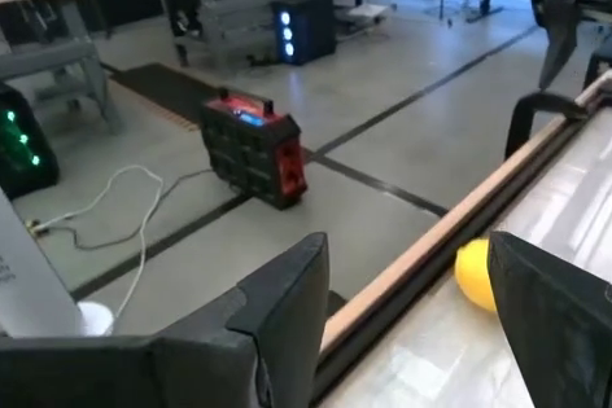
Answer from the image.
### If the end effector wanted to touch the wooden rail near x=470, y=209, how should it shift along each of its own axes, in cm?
right 9.2 / down 12.1 / forward 30.4

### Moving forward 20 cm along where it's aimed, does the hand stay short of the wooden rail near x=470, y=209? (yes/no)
Yes.

